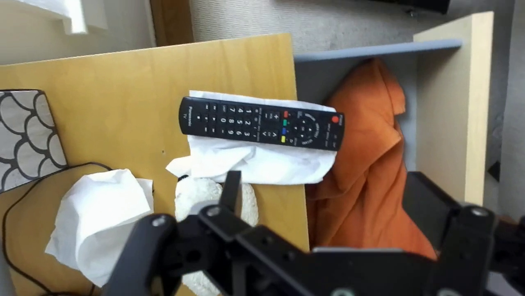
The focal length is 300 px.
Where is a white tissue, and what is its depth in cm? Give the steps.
Position in the image: (108, 200)
Edges: (67, 265), (130, 171)
Size in pixels = √((130 - 67)² + (265 - 171)²) = 113 px
Real size ≈ 16.7 cm
Distance = focal length · real size / size in pixels = 300 · 16.7 / 113 = 44.3 cm
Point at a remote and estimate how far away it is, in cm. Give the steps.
Position in the image: (214, 118)
Edges: (179, 114), (343, 132)
Size in pixels = √((343 - 179)² + (132 - 114)²) = 165 px
Real size ≈ 21.1 cm
Distance = focal length · real size / size in pixels = 300 · 21.1 / 165 = 38.4 cm
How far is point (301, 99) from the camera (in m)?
0.632
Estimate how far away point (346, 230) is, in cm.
62.6
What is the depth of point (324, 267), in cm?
7.9
